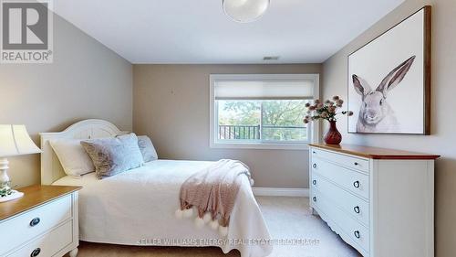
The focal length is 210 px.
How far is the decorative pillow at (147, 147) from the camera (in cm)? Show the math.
Opposite edges: (143, 135), (151, 161)
True size ≈ 38.3 cm
Apparent size = √((151 - 143)² + (161 - 135)²) = 27 px
Depth = focal length × true size / apparent size = 210 × 38.3 / 27 = 297.9 cm
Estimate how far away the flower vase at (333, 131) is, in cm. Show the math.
Opposite edges: (332, 119), (332, 145)
True size ≈ 29.8 cm
Apparent size = 145 - 119 = 26 px
Depth = focal length × true size / apparent size = 210 × 29.8 / 26 = 240.7 cm
